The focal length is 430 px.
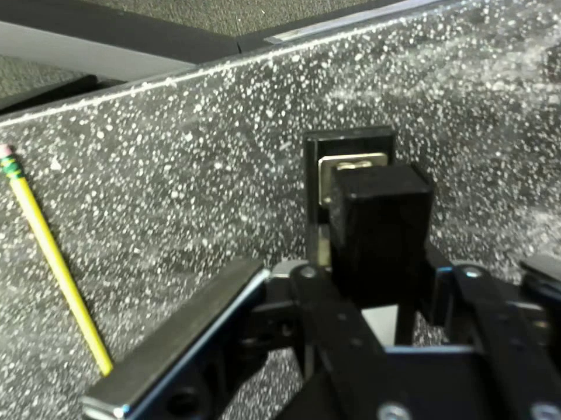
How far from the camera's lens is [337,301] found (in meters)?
0.103

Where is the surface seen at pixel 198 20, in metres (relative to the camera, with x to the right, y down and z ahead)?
(-0.193, -0.449, 1.020)

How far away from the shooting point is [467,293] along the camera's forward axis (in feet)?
0.369

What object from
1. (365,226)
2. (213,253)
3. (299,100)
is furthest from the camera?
(213,253)

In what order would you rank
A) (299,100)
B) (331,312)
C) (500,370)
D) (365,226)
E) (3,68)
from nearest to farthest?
(500,370), (331,312), (365,226), (299,100), (3,68)

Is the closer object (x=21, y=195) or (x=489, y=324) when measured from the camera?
(x=489, y=324)

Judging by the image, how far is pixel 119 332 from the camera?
0.937 ft

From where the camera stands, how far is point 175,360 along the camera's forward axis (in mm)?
89

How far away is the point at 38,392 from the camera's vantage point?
0.300 meters

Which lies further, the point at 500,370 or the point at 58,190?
the point at 58,190

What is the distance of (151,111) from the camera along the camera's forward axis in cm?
23.2

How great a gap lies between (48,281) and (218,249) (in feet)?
0.345

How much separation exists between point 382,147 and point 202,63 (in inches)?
4.99

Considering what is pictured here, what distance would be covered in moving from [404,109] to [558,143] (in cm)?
10.2

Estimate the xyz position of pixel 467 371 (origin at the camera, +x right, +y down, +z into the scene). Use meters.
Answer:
(0.038, 0.033, 0.086)

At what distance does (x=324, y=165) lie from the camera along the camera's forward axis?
16.6 cm

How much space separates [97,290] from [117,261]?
2.5cm

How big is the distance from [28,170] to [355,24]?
195 millimetres

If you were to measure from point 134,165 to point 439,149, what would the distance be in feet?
0.583

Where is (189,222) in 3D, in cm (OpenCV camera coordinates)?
(-5.4, 0.8, 25.9)

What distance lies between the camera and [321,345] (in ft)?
0.285

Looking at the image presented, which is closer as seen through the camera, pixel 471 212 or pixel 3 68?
pixel 471 212

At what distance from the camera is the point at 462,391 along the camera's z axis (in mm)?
82
